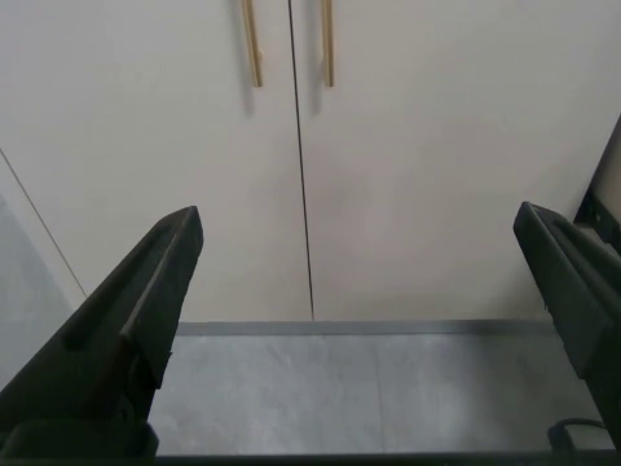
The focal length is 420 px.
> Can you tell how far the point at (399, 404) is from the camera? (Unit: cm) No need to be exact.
78 cm
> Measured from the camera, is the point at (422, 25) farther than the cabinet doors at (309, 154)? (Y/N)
N
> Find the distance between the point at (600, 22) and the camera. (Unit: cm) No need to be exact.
45 cm
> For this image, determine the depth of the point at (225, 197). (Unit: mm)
624 mm
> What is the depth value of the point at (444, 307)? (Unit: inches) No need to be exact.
30 in
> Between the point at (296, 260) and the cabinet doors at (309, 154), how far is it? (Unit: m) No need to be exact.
0.20 m
